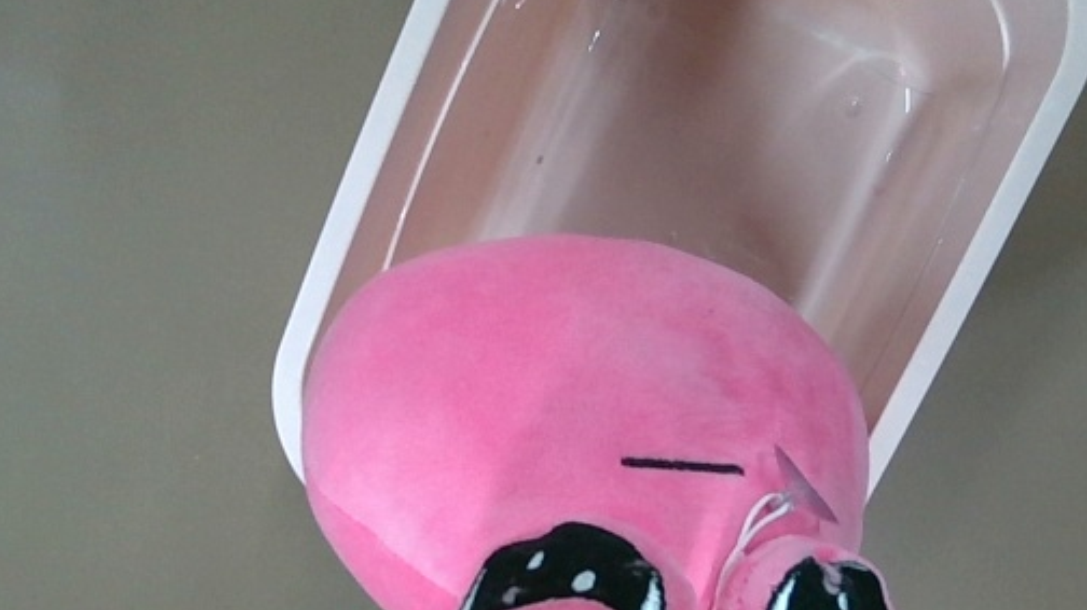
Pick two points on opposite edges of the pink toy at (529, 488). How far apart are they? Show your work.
Real span ≈ 13.8 cm
Edges: (306, 462), (858, 528)
Span in pixels = √((858 − 306)² + (528 − 462)²) = 556 px
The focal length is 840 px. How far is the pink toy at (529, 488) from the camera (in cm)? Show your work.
Depth = focal length × real span ÷ span in pixels = 840 × 13.8 ÷ 556 = 20.8 cm
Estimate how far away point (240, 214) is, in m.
0.46
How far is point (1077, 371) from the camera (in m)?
0.46
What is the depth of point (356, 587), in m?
0.49
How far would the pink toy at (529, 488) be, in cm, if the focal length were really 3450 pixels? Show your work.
Depth = focal length × real span ÷ span in pixels = 3450 × 13.8 ÷ 556 = 85.6 cm
